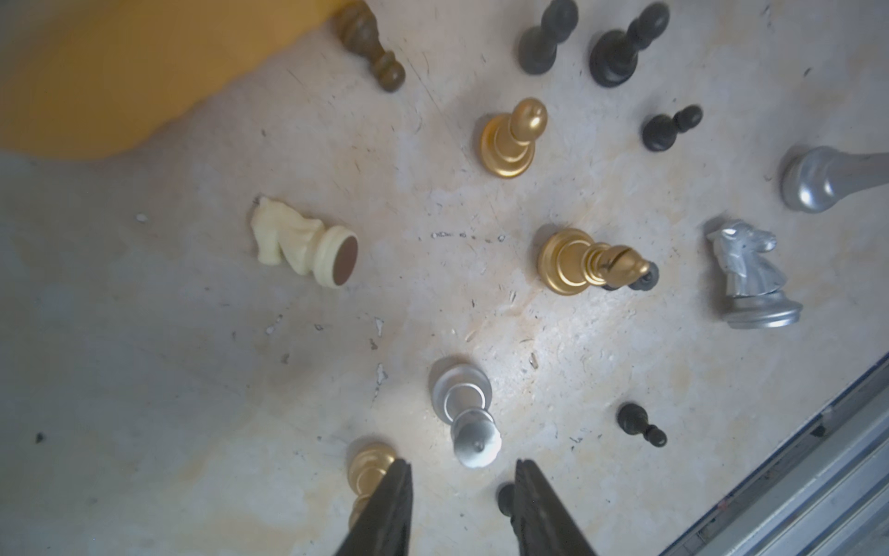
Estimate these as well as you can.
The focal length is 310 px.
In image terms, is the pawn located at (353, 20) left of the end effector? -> yes
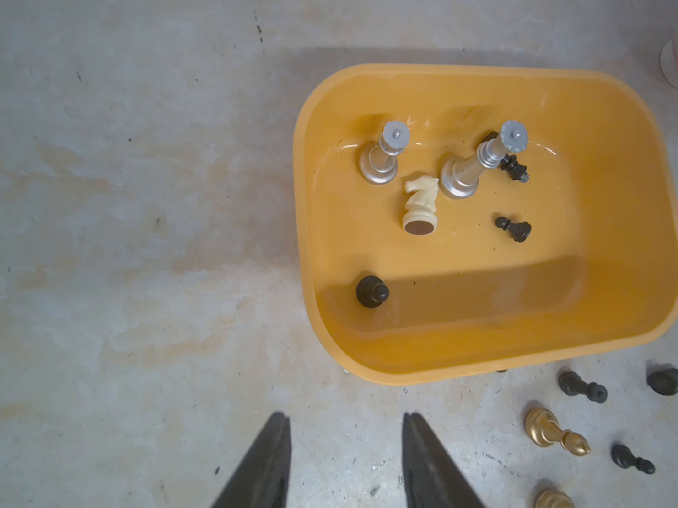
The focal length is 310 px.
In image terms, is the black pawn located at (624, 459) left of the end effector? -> no
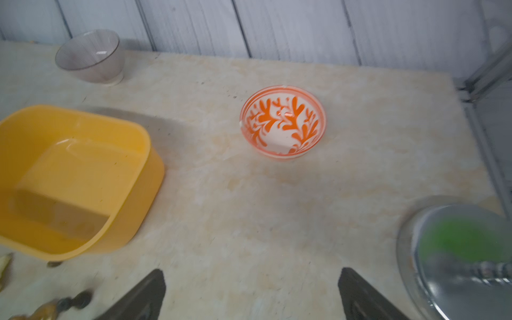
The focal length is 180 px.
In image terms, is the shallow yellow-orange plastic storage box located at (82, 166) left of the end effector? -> yes
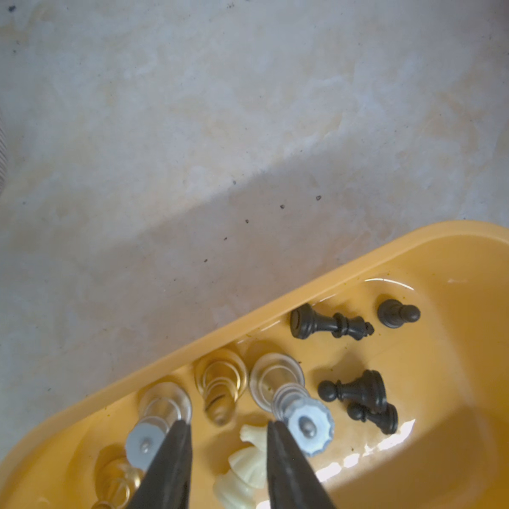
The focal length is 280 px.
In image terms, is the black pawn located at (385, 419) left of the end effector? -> no
